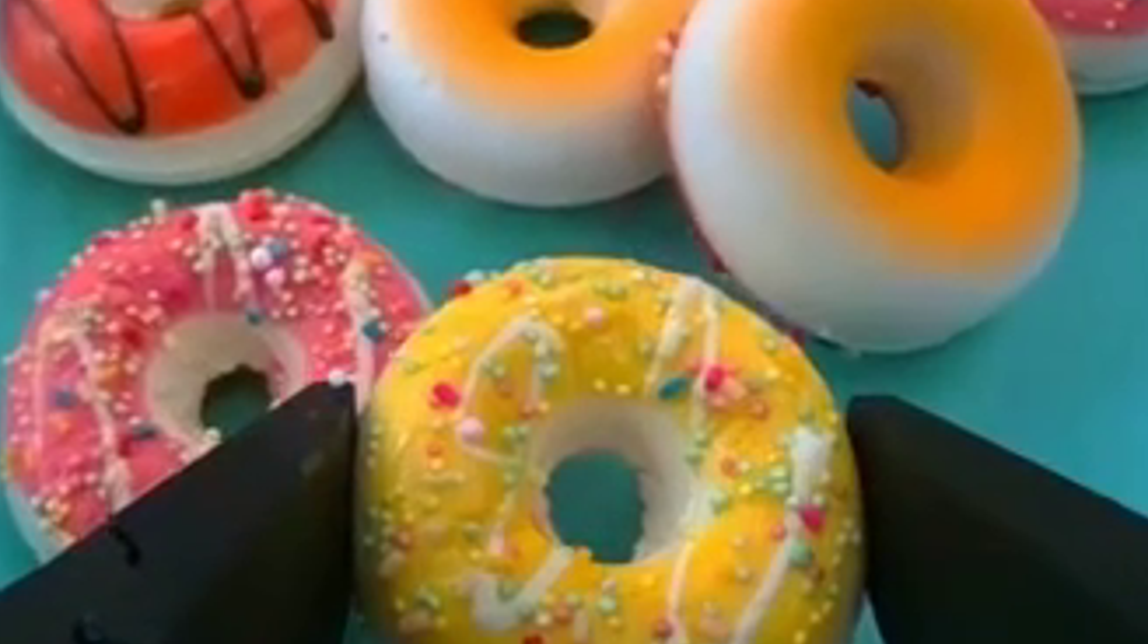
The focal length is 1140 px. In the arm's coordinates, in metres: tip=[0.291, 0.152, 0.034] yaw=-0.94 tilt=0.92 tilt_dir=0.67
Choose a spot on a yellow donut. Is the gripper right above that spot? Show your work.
Yellow donut: pixel (432, 519)
Where the gripper would land: (619, 438)
Offset right in the picture ~ -0.017 m
Offset up in the picture ~ -0.013 m
Picture right, in the arm's axes = (cos(yaw), sin(yaw)) = (cos(-0.94), sin(-0.94)) = (0.590, -0.808)
Picture up, in the arm's axes = (-sin(yaw), cos(yaw)) = (0.808, 0.590)
Move = offset right * picture right + offset up * picture up = -0.017 * (0.590, -0.808) + (-0.013) * (0.808, 0.590) = (-0.021, 0.006) m
Target = tip + move = (0.291, 0.152) + (-0.021, 0.006) = (0.270, 0.158) m
Length of the move = sqrt((-0.021)**2 + 0.006**2) = 0.022 m
Lined up (within 0.02 m)? 0.022 >= 0.02, so no
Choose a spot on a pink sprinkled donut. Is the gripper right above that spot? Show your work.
Pink sprinkled donut: pixel (190, 358)
Where the gripper would land: (619, 438)
Offset right in the picture ~ -0.046 m
Offset up in the picture ~ 0.013 m
Picture right, in the arm's axes = (cos(yaw), sin(yaw)) = (cos(-0.94), sin(-0.94)) = (0.590, -0.808)
Picture up, in the arm's axes = (-sin(yaw), cos(yaw)) = (0.808, 0.590)
Move = offset right * picture right + offset up * picture up = -0.046 * (0.590, -0.808) + 0.013 * (0.808, 0.590) = (-0.017, 0.045) m
Target = tip + move = (0.291, 0.152) + (-0.017, 0.045) = (0.274, 0.197) m
Length of the move = sqrt((-0.017)**2 + 0.045**2) = 0.048 m
Lined up (within 0.02 m)? 0.048 >= 0.02, so no
